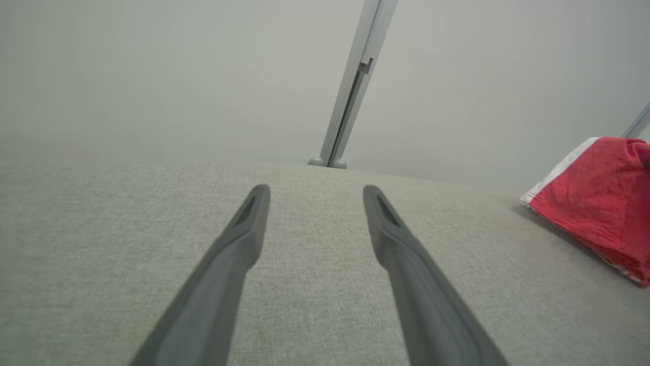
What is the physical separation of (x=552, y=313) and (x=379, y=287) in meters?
0.16

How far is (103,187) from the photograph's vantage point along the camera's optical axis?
208 mm

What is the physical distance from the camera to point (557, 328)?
0.624 feet

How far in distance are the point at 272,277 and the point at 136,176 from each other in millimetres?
171

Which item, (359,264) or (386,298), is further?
(359,264)

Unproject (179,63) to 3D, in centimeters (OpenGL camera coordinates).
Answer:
(-28.9, 22.3, -49.0)

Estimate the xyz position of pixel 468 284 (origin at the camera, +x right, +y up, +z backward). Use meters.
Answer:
(0.123, -0.093, -0.208)

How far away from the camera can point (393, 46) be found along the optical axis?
1.842 ft

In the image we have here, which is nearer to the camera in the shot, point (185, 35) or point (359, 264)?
point (359, 264)

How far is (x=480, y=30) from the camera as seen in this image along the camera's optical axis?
0.58m

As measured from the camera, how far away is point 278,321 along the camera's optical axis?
0.14 meters

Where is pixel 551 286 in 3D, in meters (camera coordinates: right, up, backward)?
(0.224, -0.110, -0.235)

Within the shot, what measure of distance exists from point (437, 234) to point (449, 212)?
70mm

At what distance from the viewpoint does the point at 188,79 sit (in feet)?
1.67

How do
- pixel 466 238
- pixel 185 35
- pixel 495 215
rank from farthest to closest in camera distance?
pixel 185 35, pixel 495 215, pixel 466 238

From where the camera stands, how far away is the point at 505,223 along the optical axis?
33.3 centimetres

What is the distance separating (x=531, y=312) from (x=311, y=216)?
0.20 metres

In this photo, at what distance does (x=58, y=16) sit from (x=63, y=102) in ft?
0.53

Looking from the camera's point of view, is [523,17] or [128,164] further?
[523,17]

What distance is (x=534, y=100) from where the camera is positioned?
707 mm

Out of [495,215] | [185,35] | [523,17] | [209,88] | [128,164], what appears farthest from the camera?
[523,17]

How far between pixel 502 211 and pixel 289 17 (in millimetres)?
513

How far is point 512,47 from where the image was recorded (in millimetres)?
612
